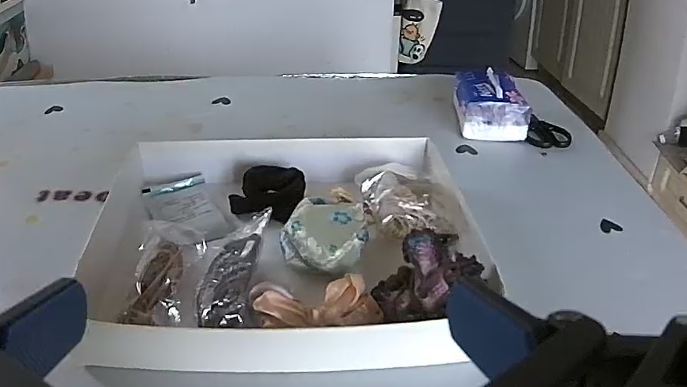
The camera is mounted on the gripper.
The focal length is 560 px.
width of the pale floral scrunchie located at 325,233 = 69 millimeters
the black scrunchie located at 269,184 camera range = 547 millimeters
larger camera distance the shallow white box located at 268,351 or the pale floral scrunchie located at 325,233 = the pale floral scrunchie
